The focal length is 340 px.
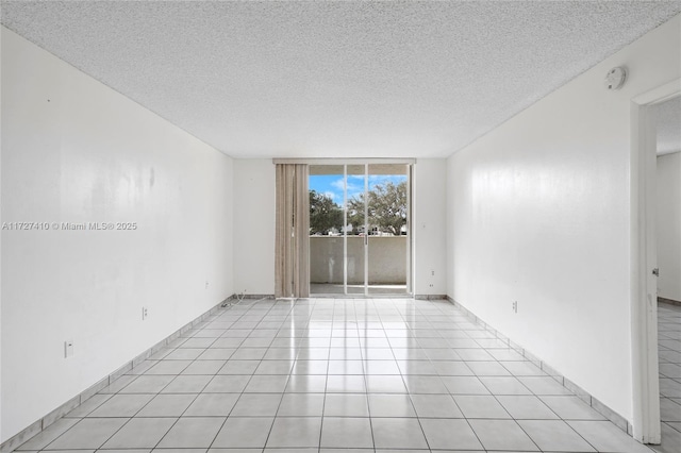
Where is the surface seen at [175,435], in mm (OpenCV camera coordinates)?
(-1046, 1322, 2158)

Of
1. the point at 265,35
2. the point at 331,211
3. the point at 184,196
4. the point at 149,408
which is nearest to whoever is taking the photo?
the point at 265,35

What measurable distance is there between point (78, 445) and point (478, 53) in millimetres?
3533

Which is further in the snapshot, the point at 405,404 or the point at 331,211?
the point at 331,211

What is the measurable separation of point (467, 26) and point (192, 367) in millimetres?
3478

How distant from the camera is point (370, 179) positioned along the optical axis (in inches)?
247

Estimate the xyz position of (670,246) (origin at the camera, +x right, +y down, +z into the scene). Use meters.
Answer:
(5.48, 0.33, 5.66)

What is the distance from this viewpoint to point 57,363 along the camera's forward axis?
2.30 metres

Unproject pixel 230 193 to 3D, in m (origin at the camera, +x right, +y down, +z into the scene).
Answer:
(-1.90, -0.58, 5.90)

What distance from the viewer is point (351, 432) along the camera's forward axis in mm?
2180

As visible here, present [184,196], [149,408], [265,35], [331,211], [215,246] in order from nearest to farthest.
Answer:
[265,35] < [149,408] < [184,196] < [215,246] < [331,211]

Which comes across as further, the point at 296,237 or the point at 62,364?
the point at 296,237

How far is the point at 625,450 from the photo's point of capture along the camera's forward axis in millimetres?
2012

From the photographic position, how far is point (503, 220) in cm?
382

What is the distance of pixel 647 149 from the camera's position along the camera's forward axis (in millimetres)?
2080

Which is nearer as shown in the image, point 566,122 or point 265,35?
point 265,35

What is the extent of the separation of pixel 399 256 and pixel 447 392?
4.05m

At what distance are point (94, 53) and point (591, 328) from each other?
3.98 meters

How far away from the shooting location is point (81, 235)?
2.53m

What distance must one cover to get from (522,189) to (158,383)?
12.5ft

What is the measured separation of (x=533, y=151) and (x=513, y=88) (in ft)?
2.25

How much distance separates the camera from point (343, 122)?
383 cm

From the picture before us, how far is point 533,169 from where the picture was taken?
3229mm
